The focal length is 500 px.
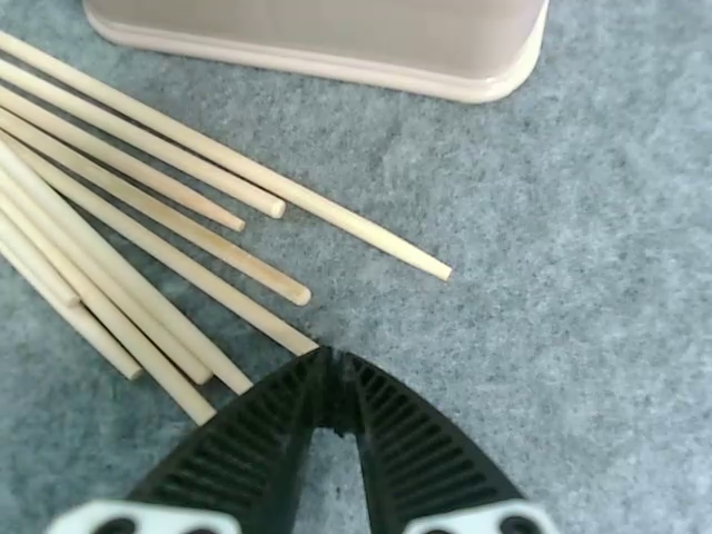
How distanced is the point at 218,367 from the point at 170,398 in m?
0.02

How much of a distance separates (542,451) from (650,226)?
0.07 metres

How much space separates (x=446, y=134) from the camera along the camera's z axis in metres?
0.14

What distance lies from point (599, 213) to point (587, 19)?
0.06 metres

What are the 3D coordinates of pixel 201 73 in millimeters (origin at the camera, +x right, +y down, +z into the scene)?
(-51, -59, 154)

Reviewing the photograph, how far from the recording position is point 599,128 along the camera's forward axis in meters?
0.14

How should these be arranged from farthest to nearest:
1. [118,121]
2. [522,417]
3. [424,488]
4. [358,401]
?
1. [118,121]
2. [522,417]
3. [358,401]
4. [424,488]

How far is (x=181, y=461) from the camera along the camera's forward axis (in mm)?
86

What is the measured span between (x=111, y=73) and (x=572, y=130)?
14.0cm

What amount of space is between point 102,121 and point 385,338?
107 mm

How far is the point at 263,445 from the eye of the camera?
0.09 meters

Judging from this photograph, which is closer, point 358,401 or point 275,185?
point 358,401

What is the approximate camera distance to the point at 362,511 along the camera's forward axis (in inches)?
5.10

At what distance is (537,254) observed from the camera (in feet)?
0.45

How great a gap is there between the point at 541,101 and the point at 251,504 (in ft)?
0.41

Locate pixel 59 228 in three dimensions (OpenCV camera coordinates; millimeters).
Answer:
(-91, -11, 147)

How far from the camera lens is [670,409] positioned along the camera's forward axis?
0.13m

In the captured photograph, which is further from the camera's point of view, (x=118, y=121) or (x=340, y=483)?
(x=118, y=121)

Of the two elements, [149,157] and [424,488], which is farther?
[149,157]

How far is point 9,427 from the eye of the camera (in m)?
0.14

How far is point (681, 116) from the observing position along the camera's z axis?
0.14 meters

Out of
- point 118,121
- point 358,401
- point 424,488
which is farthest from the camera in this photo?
point 118,121

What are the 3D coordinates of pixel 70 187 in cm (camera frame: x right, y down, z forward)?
(-8.9, -2.4, 15.0)
